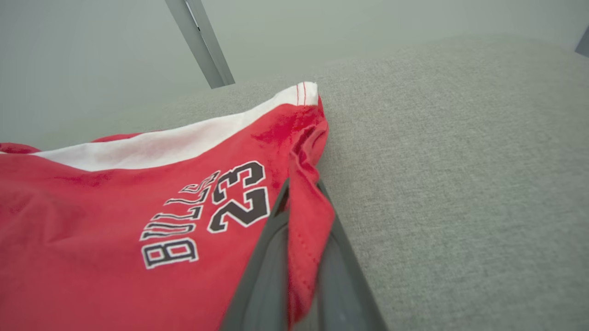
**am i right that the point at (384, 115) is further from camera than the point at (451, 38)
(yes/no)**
no

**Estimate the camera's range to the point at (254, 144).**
~137 millimeters

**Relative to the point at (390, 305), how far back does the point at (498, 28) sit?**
~410 millimeters

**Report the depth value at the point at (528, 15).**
~482 millimeters

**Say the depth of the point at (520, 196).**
~113 millimeters

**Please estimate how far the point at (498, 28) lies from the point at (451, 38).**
~408 millimeters

